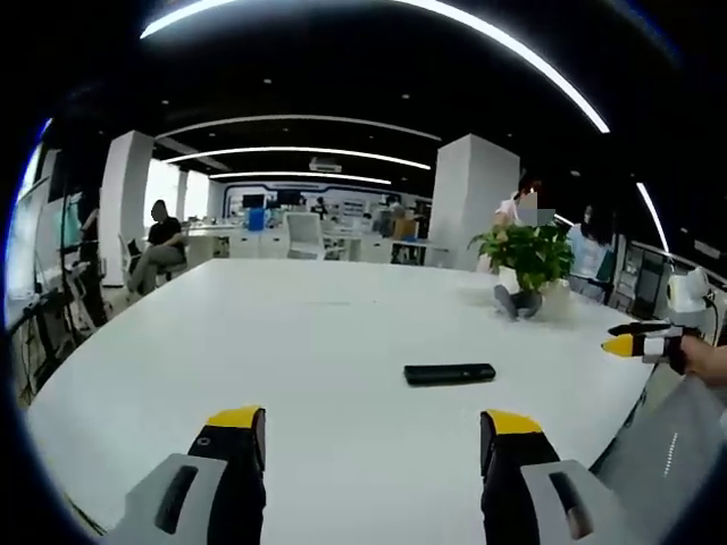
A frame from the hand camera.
Prompt: Which is the more faraway one, point (227, 333) or point (235, 184)?
Response: point (235, 184)

Prompt: depth of point (439, 198)
Response: 3481 millimetres

Prompt: Where along the depth axis is point (304, 485), counting from the camera?
Response: 157 millimetres

